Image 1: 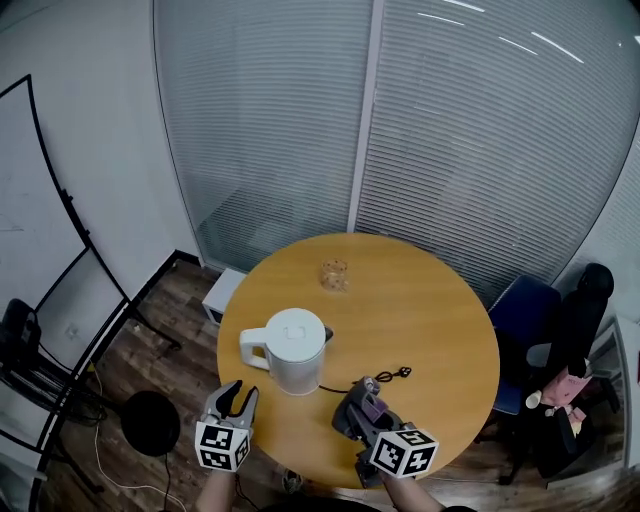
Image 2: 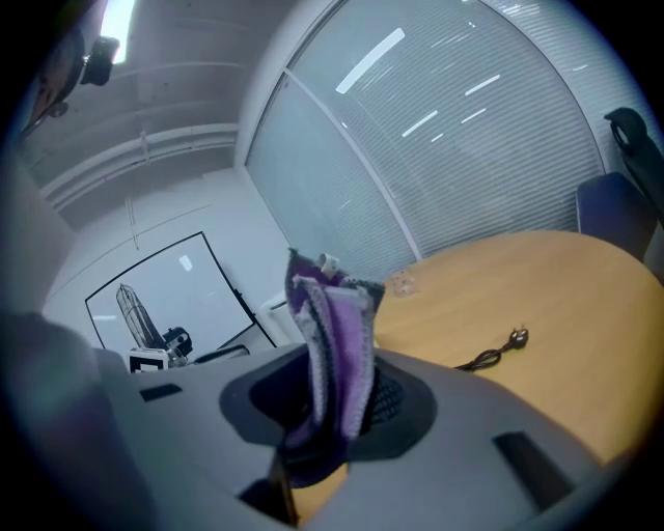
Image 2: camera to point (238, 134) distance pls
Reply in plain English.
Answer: The depth is 131.6cm.
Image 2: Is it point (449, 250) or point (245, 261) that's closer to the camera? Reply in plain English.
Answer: Going with point (449, 250).
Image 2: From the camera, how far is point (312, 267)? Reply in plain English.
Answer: Roughly 9.5cm from the viewpoint.
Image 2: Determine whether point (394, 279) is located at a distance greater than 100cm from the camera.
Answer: no
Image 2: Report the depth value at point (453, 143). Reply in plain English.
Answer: Maybe 47.0cm.
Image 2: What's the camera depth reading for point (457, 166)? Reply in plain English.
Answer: 51.0cm.
